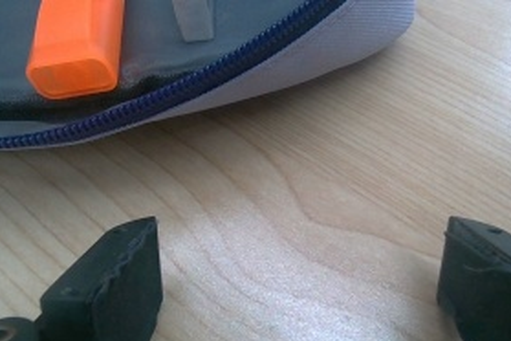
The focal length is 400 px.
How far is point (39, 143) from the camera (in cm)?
10.0
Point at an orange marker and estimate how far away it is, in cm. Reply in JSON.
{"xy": [76, 46], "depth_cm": 10.9}
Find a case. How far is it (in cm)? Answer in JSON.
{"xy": [292, 63], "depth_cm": 11.6}
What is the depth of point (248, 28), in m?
0.143
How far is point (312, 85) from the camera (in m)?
0.142
